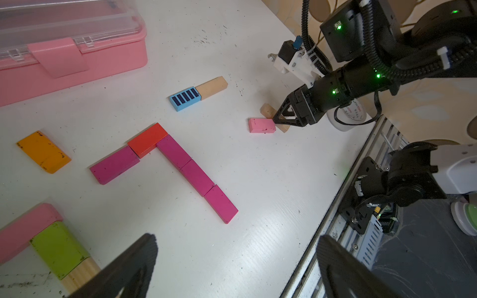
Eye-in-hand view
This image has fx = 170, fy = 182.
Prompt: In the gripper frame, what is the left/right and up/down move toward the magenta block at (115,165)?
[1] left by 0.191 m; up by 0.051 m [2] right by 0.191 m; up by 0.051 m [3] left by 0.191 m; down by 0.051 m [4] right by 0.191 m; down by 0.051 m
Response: 3

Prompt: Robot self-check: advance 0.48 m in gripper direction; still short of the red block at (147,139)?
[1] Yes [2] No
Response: 2

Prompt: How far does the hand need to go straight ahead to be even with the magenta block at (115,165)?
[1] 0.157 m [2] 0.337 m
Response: 1

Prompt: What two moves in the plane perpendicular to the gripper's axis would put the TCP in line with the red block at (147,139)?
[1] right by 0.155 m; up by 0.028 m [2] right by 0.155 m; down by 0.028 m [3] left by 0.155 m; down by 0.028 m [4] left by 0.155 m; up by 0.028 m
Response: 3

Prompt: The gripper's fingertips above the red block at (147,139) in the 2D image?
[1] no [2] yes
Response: 1

